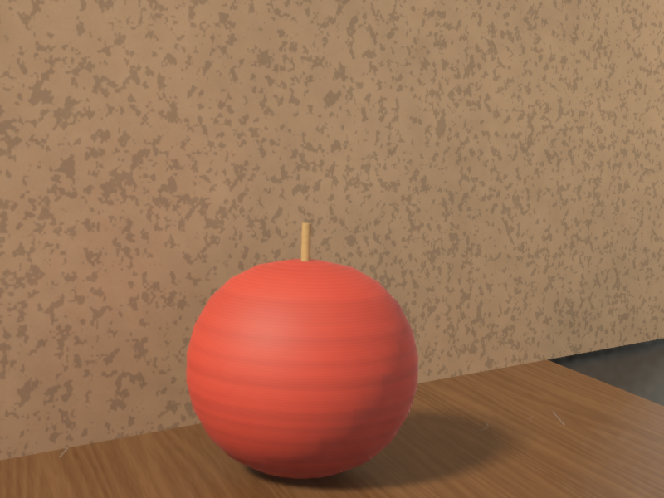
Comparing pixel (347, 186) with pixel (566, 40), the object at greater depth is pixel (566, 40).
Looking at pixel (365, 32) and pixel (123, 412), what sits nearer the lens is pixel (123, 412).
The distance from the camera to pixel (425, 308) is 39.9 cm.
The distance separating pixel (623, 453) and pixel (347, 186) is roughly 12.8 cm.
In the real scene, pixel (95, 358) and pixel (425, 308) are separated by 14.0 cm, point to point.
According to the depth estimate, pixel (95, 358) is 30.6 cm from the camera.
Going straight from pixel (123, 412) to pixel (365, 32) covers 15.3 cm.
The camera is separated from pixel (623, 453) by 31.5 cm.
